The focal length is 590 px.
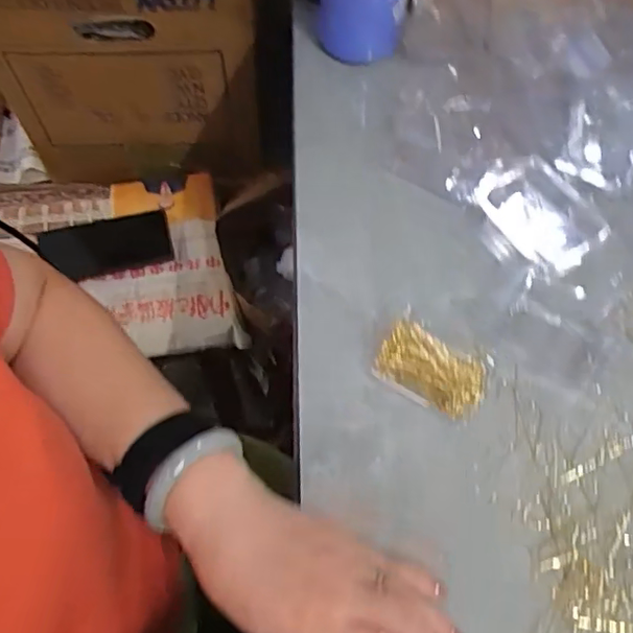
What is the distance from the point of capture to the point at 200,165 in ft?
2.85

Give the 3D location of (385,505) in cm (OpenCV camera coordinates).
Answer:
(4.3, 11.6, 36.4)

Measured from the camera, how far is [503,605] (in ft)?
1.13

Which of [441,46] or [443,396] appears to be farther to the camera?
[441,46]

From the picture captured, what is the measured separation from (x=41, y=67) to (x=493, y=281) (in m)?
0.60

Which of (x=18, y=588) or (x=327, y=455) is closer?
(x=18, y=588)

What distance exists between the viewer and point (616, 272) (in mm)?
441

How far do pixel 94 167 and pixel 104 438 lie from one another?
63.3 centimetres

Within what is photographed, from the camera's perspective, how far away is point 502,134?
47.6cm

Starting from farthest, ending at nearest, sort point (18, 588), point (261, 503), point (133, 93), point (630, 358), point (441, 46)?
1. point (133, 93)
2. point (441, 46)
3. point (630, 358)
4. point (261, 503)
5. point (18, 588)

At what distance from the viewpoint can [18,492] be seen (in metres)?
0.29

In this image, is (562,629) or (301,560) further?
(562,629)

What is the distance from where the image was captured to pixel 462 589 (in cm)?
34.7

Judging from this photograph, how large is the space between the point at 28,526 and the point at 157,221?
538 millimetres

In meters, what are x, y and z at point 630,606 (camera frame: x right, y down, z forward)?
(0.184, 0.170, 0.348)

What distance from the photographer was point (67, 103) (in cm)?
76.5

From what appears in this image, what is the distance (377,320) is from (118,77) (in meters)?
0.51

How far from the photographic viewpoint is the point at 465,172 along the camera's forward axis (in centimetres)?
46.9

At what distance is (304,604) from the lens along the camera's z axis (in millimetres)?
298

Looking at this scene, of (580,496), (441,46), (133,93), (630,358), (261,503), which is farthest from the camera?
(133,93)

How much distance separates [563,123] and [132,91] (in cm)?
52.3

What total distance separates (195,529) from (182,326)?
1.386ft

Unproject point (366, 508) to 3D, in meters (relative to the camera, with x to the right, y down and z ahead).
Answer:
(0.030, 0.117, 0.363)
